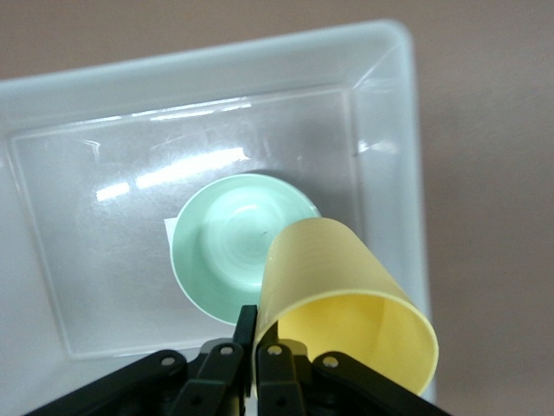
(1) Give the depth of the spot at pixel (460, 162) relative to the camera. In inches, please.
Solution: 11.3 inches.
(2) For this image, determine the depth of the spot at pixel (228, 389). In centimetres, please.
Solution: 9.4 centimetres.
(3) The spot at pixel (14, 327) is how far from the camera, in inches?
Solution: 10.9 inches.
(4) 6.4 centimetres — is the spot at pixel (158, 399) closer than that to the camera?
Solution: No.
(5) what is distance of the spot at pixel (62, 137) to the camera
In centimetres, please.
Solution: 28.4 centimetres.
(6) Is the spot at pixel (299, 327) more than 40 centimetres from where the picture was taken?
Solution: No.
